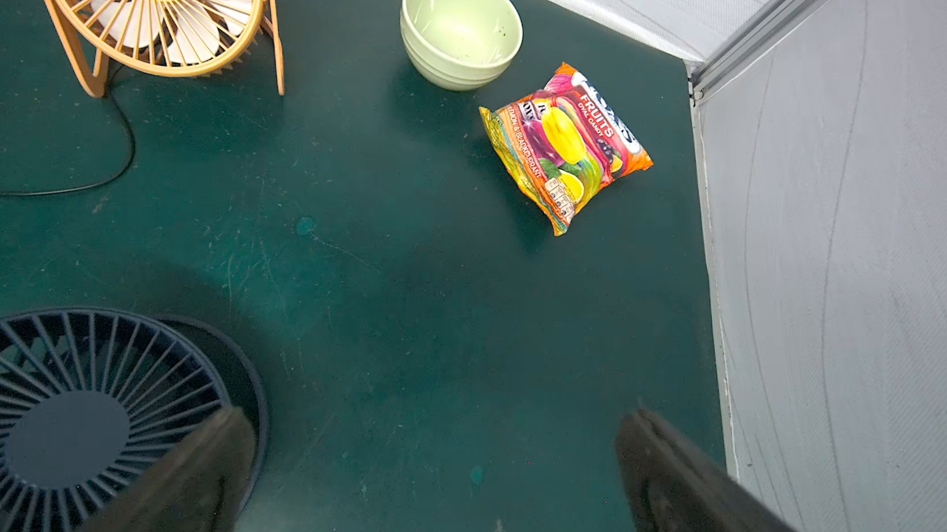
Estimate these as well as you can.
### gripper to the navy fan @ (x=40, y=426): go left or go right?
left

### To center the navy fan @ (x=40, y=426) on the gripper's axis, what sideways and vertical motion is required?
left by 16 cm, down by 5 cm

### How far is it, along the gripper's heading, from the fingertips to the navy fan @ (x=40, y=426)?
around 4 cm

